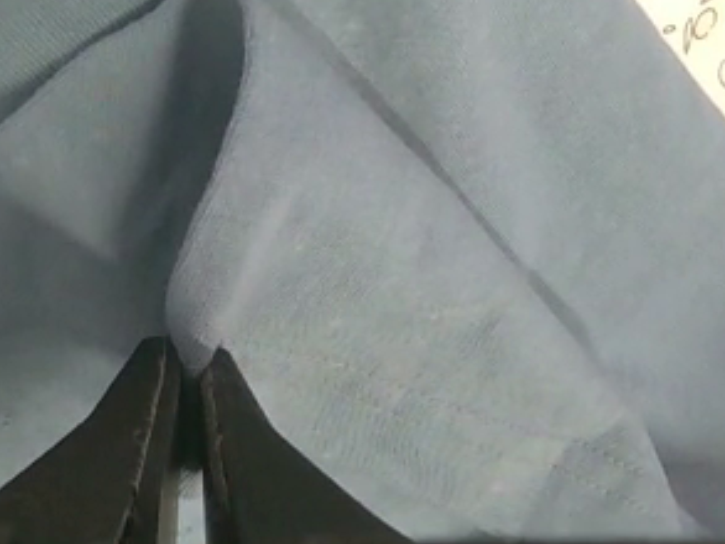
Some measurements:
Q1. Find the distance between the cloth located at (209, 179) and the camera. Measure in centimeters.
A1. ~14.2 centimeters

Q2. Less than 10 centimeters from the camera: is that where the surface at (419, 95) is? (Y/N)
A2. N

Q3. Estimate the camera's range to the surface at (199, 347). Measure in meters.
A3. ~0.139 meters

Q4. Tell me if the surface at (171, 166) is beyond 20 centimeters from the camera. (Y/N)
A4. N

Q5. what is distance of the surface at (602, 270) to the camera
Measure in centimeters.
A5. ~21.5 centimeters

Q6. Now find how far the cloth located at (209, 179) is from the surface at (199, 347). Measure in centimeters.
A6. ~2.5 centimeters

